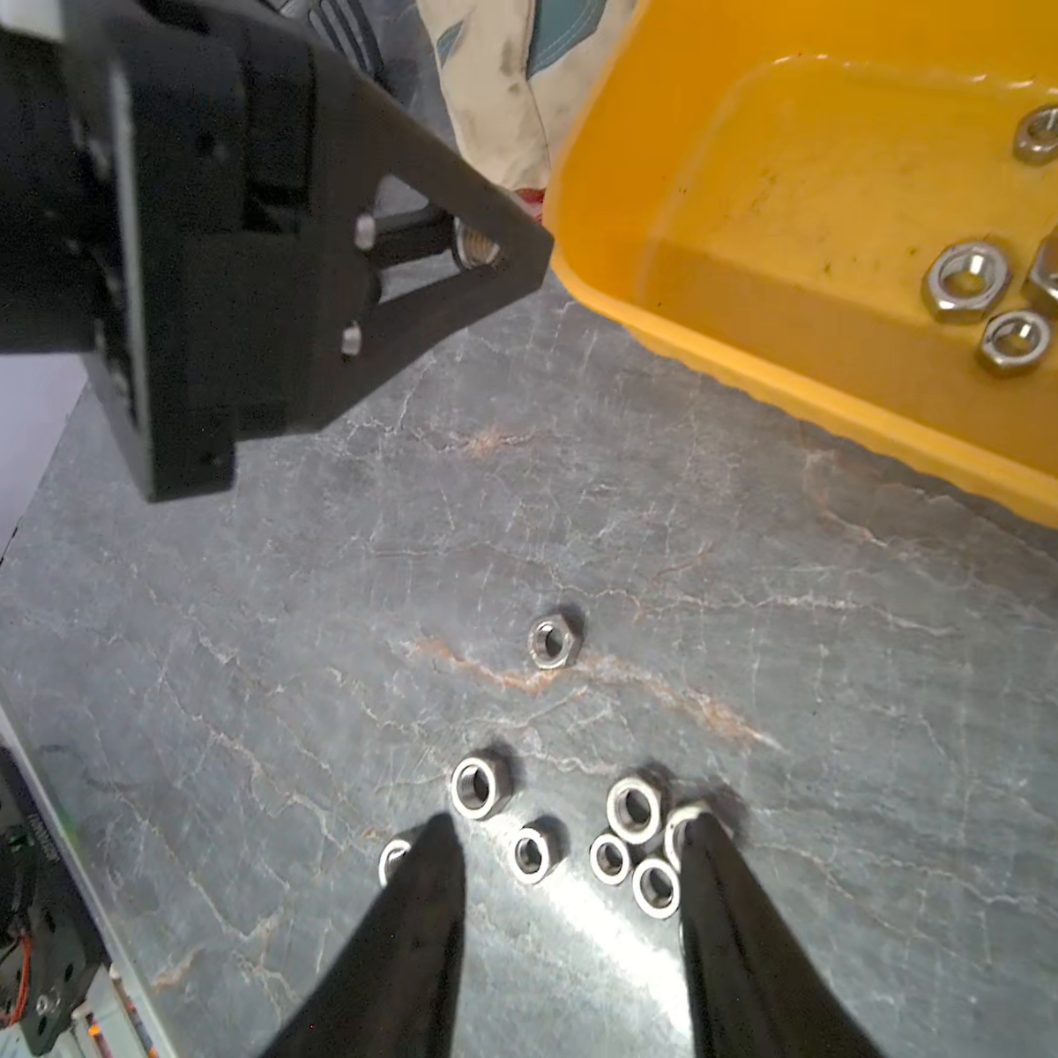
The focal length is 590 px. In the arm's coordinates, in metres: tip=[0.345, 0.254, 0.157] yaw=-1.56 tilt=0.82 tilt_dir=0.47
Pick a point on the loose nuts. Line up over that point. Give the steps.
Loose nuts: at (636, 805)
Where the gripper would land: (733, 757)
Error right in the picture ≈ -0.038 m
Error up in the picture ≈ -0.019 m
Picture right, in the arm's axes = (cos(yaw), sin(yaw)) = (cos(-1.56), sin(-1.56)) = (0.011, -1.000)
Picture up, in the arm's axes = (-sin(yaw), cos(yaw)) = (1.000, 0.011)
Move = error right × picture right + error up × picture up = -0.038 × (0.011, -1.000) + (-0.019) × (1.000, 0.011) = (-0.019, 0.038) m
Goal = tip + move = (0.345, 0.254) + (-0.019, 0.038) = (0.326, 0.292) m
Length of the move = √((-0.019)² + 0.038²) = 0.042 m
Lined up already (within 0.02 m)? 0.042 ≥ 0.02, so no
